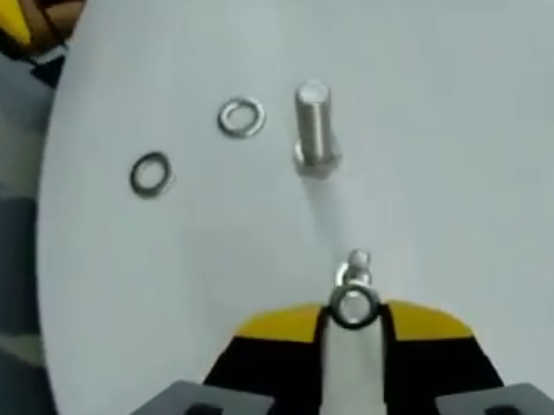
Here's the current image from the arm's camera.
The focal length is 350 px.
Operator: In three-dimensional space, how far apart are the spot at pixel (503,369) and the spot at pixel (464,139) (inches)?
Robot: 6.4 inches.
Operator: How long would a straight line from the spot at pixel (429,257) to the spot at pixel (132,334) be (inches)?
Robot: 7.6 inches.
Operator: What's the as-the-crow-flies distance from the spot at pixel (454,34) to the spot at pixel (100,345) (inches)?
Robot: 15.0 inches.
